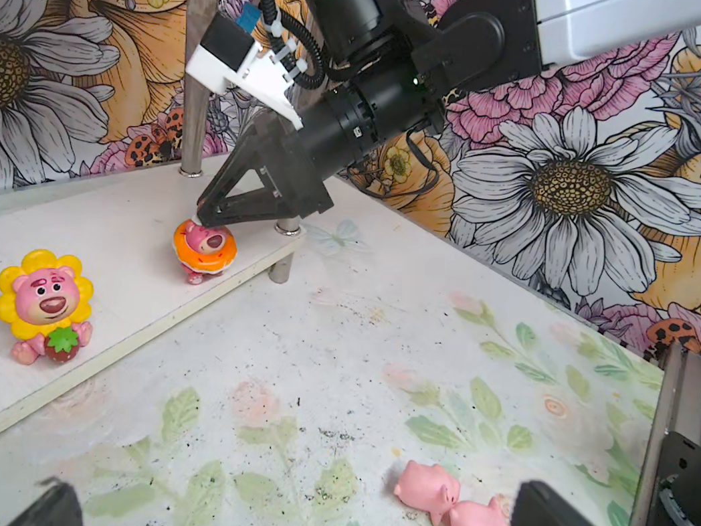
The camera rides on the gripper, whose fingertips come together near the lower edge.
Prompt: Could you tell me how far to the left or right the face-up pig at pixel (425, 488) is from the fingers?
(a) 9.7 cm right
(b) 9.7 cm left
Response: (a) 9.7 cm right

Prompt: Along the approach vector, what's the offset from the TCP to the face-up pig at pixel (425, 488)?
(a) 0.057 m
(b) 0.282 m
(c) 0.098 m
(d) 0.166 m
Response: (d) 0.166 m

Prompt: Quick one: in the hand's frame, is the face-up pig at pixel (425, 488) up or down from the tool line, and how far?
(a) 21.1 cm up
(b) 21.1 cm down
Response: (b) 21.1 cm down

